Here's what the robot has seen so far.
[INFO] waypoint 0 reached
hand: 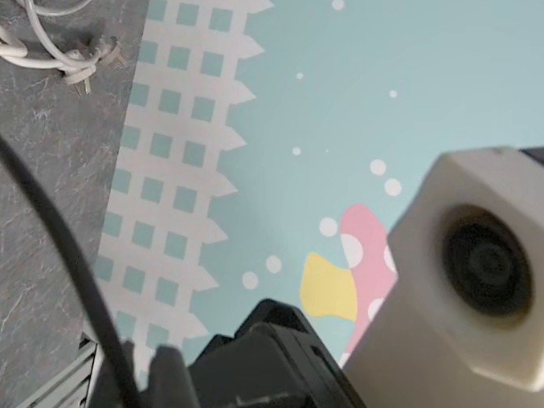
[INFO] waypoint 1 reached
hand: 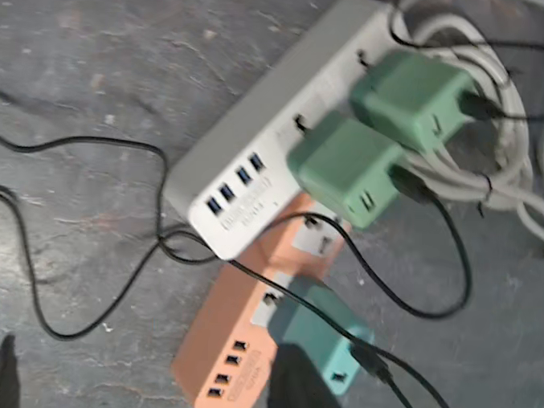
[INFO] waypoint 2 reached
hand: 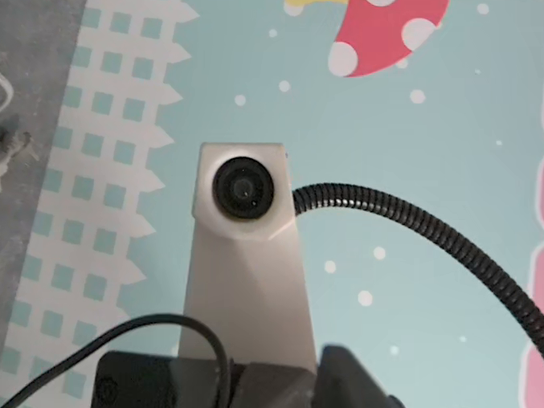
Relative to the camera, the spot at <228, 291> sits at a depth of 0.202 metres.
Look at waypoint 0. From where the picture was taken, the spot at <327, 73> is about 0.729 metres away.
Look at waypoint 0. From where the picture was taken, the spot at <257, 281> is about 0.754 metres away.
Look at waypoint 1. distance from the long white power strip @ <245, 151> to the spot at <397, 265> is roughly 0.220 metres
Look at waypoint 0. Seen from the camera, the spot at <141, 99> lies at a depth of 0.756 metres.
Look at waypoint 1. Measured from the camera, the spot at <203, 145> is 0.297 metres away.
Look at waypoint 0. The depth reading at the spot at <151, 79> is 0.752 metres.
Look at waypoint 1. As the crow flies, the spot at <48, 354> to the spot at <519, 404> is 0.567 metres.
